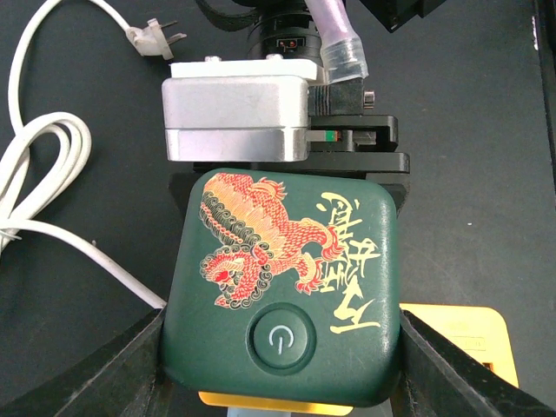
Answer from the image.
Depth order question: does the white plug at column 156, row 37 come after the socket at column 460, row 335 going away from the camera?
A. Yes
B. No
A
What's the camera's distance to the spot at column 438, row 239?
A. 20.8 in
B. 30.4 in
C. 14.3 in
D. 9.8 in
D
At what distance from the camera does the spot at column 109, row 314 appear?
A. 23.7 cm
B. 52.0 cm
A
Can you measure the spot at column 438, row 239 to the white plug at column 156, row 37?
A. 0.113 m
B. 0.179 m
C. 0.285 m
C
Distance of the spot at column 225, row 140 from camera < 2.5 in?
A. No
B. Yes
A
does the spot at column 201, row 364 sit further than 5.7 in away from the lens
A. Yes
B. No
B
